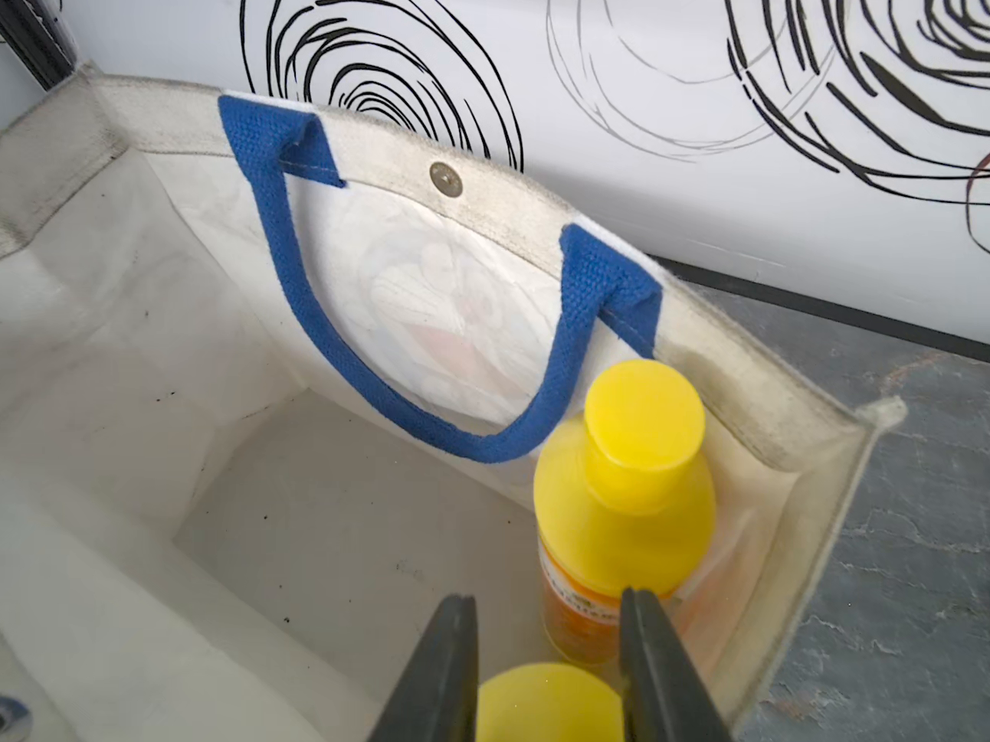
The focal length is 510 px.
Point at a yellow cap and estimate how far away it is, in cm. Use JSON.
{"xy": [644, 406], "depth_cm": 11.9}
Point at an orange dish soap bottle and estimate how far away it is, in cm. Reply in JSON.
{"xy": [624, 482], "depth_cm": 11.7}
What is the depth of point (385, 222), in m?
0.221
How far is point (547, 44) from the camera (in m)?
0.405
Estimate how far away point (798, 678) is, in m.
0.291
